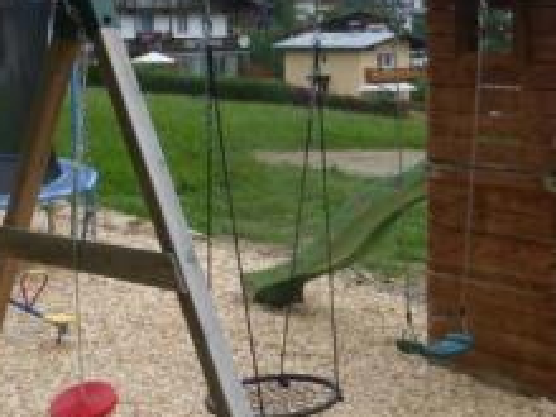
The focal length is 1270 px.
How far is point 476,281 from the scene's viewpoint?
6.56m

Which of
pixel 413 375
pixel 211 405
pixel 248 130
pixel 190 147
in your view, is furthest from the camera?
pixel 248 130

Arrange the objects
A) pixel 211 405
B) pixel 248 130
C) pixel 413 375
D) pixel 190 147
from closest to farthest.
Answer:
1. pixel 211 405
2. pixel 413 375
3. pixel 190 147
4. pixel 248 130

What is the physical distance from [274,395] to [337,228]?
7.69 feet

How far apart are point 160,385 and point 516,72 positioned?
93.4 inches

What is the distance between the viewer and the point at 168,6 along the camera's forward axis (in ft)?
15.8

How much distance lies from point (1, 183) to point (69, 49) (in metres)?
5.75

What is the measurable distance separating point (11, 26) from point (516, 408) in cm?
585

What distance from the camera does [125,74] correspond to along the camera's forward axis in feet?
13.1

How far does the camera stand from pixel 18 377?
21.6 ft

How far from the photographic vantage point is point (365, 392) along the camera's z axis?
640cm

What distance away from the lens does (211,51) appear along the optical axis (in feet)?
16.7

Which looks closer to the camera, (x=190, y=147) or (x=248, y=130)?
(x=190, y=147)

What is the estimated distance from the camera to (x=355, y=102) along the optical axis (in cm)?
3101

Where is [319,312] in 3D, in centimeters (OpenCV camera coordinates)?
(27, 67, 825)

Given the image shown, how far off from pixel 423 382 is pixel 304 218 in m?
5.20

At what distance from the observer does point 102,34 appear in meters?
3.99

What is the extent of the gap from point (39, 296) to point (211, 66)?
3829 millimetres

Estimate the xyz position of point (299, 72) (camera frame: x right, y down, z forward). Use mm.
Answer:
(593, -3709, 34804)

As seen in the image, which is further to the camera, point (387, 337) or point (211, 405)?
point (387, 337)

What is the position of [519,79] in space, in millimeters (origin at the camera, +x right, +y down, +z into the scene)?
(1189, -633, 6257)

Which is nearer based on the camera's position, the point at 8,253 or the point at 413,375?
the point at 8,253

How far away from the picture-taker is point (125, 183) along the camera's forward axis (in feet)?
45.6
